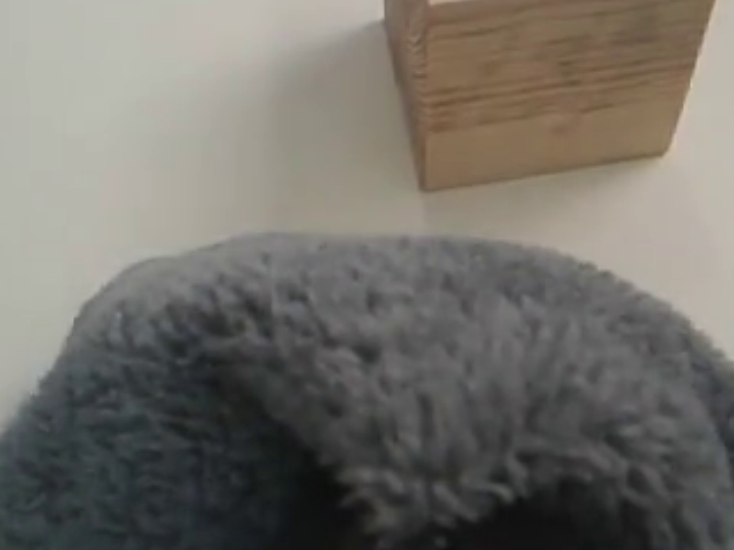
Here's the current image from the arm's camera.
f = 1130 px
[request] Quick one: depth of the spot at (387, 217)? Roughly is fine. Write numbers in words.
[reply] thirty-five centimetres
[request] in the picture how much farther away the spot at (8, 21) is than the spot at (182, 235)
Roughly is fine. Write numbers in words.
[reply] five centimetres
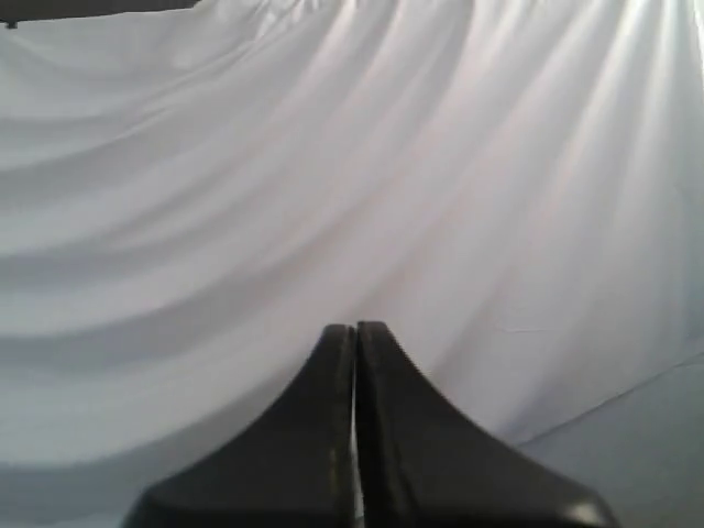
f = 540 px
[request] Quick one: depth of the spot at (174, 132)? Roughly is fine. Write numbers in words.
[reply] one hundred six centimetres
